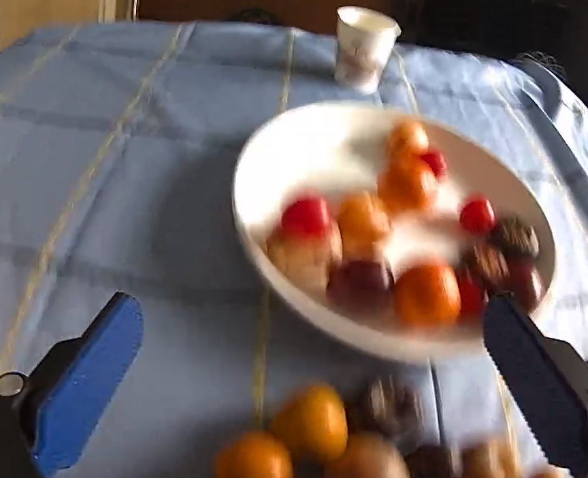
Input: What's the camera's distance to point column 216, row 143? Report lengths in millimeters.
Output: ~362 mm
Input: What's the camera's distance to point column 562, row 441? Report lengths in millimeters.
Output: ~65 mm
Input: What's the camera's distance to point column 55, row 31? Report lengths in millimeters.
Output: ~474 mm
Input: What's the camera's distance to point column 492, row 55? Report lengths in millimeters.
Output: ~1128 mm
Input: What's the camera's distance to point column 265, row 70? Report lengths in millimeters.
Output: ~467 mm
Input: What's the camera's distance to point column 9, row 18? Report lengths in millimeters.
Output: ~965 mm
